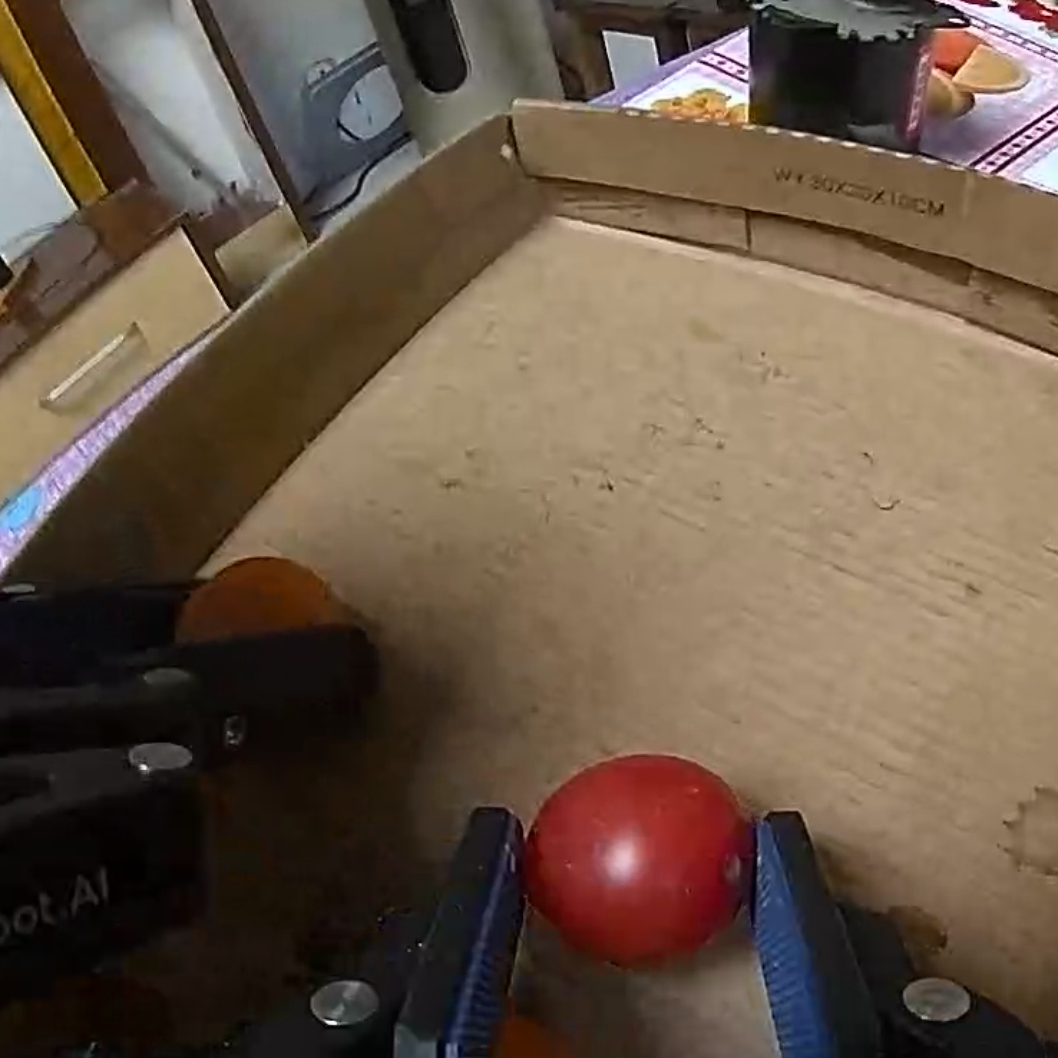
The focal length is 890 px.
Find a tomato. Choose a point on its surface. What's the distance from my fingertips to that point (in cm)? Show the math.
Where the fingertips would meet: at (635, 852), depth ≈ 12.9 cm
Tomato: at (638, 859), depth ≈ 10.7 cm
Ahead = object depth - fingertip depth = 10.7 - 12.9 = -2.2 cm
Right of the fingertips ≈ 0.0 cm
Down from the fingertips ≈ -0.5 cm
Straight-line distance = √(ahead² + right² + down²) = √((-2.2)² + 0.0² + (-0.5)²) = 2.3 cm
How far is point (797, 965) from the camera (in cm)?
8.9
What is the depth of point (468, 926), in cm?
9.1
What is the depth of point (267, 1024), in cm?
7.3
